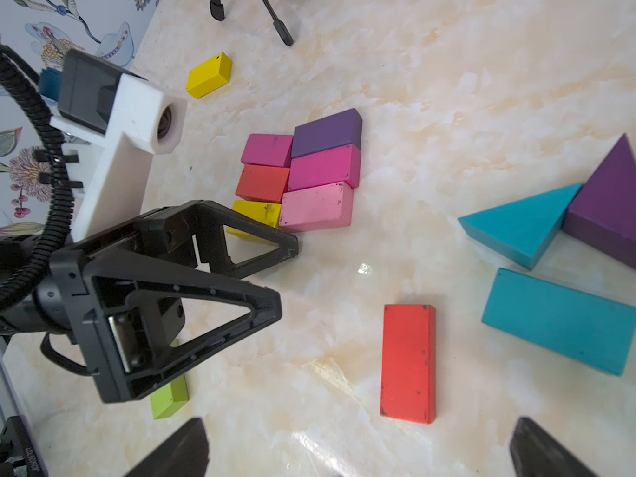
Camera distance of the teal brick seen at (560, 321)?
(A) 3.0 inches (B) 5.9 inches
B
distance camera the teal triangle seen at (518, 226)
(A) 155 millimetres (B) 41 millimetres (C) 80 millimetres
A
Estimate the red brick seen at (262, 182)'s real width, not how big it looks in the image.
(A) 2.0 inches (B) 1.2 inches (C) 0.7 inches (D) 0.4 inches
B
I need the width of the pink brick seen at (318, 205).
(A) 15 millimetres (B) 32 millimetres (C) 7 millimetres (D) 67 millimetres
B
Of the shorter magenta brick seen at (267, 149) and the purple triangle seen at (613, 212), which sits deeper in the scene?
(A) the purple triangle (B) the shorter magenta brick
B
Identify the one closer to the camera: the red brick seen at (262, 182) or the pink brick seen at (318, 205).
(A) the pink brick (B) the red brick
A
